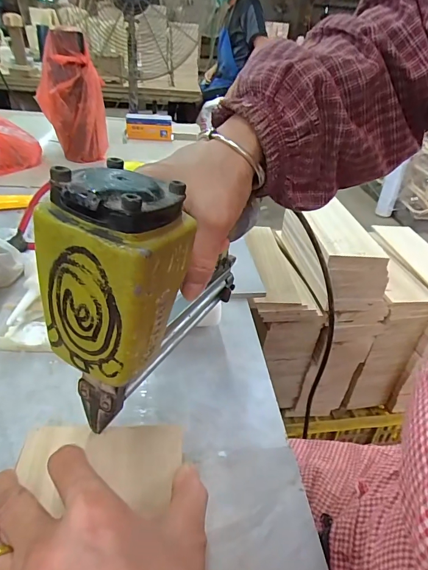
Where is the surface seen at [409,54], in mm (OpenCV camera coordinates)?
(130, -154, 251)

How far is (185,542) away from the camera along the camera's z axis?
177 mm

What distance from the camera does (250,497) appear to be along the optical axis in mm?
290

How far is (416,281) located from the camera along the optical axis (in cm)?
72.5

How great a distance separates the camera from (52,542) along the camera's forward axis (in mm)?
160

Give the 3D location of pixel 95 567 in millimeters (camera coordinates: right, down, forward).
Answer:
(-48, 114, 152)

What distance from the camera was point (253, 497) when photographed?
29.0cm

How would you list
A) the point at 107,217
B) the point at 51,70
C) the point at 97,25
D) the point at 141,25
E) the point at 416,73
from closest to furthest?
the point at 107,217
the point at 416,73
the point at 51,70
the point at 141,25
the point at 97,25

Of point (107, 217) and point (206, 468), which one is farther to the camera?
point (206, 468)

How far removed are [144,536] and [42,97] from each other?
0.930 m

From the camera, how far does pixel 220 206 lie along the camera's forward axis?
218 millimetres

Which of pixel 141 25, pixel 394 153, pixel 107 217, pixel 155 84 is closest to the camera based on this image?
pixel 107 217

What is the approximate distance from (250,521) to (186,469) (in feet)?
0.275

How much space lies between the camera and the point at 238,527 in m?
0.272

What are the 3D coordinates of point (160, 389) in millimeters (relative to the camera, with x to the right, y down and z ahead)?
(-53, 103, 373)

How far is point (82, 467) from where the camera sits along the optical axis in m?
0.189

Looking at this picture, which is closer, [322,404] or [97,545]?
[97,545]

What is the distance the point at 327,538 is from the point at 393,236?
80.9cm

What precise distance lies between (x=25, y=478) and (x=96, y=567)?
0.101 metres

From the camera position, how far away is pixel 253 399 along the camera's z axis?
376 mm

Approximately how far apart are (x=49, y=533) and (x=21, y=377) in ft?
0.778

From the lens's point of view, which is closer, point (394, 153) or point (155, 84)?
point (394, 153)

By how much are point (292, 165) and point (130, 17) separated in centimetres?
152.3
